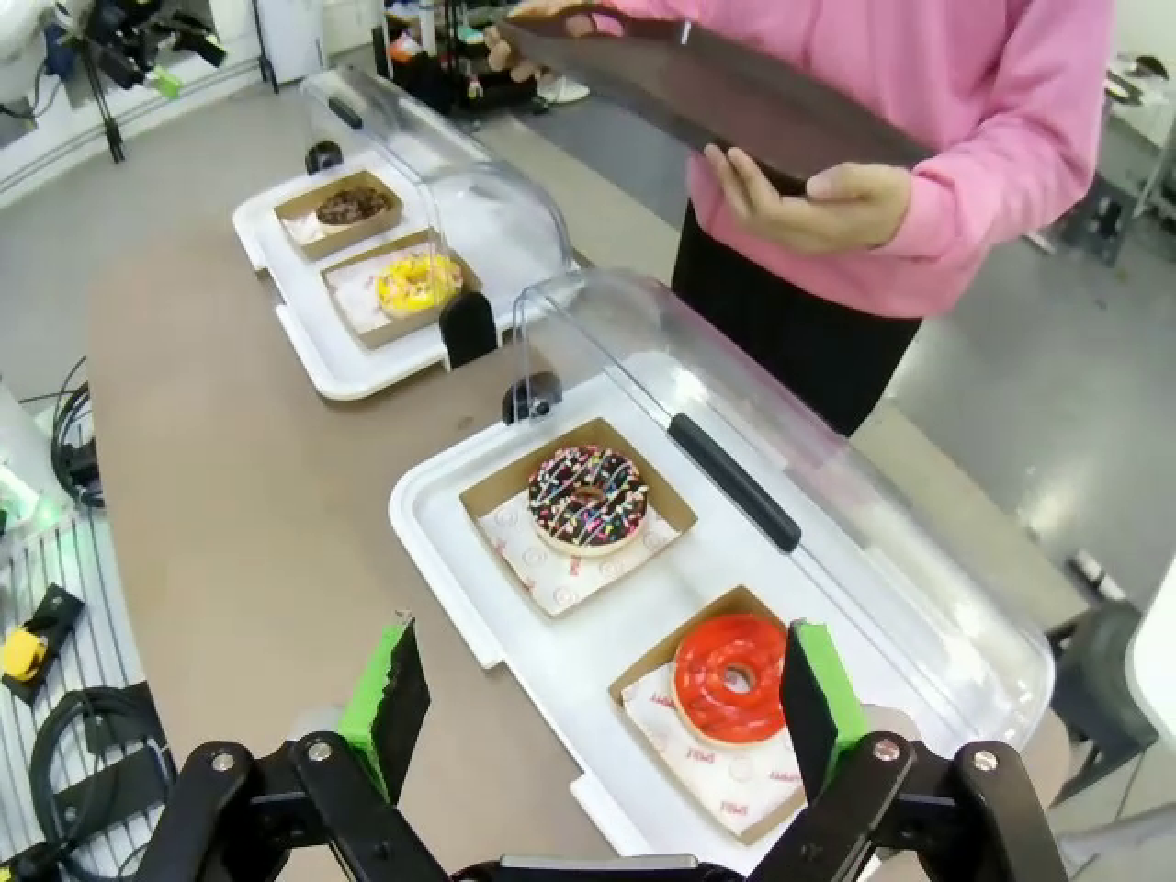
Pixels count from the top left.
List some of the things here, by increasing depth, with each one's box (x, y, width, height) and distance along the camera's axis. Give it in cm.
- clear plastic cover: [514, 270, 539, 478]; 29.8 cm
- red frosted donut: [673, 614, 113, 130]; 45.1 cm
- white tray: [390, 375, 610, 498]; 46.1 cm
- brown cardboard box: [608, 586, 197, 257]; 46.7 cm
- chocolate sprinkle donut: [529, 445, 120, 106]; 52.0 cm
- brown cardboard box: [459, 417, 237, 177]; 52.8 cm
- clear plastic cover: [300, 66, 275, 230]; 61.3 cm
- white tray: [233, 151, 313, 250]; 63.4 cm
- brown cardboard box: [322, 230, 159, 119]; 63.8 cm
- yellow donut: [377, 254, 86, 62]; 67.6 cm
- chocolate sprinkle donut: [316, 186, 75, 40]; 77.6 cm
- brown cardboard box: [274, 171, 128, 90]; 80.3 cm

